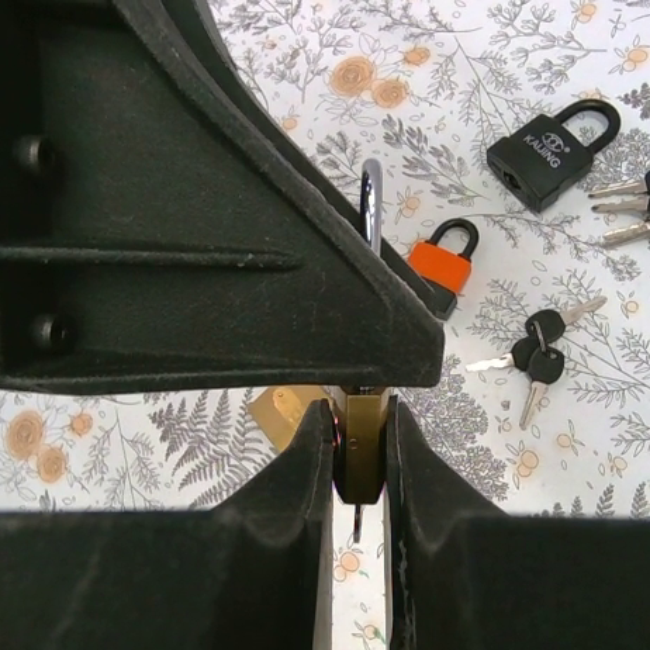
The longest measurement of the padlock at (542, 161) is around 91 mm.
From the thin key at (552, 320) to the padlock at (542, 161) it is 107 mm.
